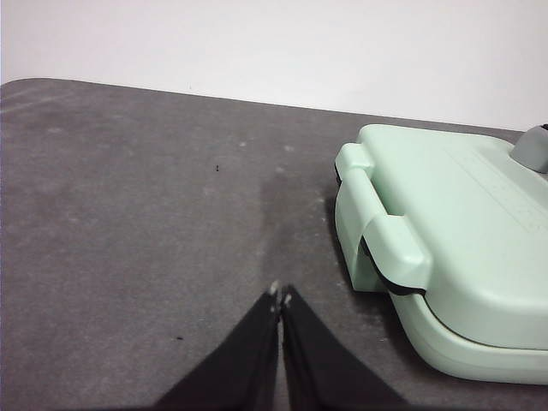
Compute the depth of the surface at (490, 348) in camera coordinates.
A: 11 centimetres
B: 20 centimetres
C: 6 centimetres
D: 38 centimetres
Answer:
B
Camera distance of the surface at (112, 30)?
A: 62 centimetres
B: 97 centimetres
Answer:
A
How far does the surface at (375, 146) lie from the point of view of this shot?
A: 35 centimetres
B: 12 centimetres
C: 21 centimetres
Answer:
A
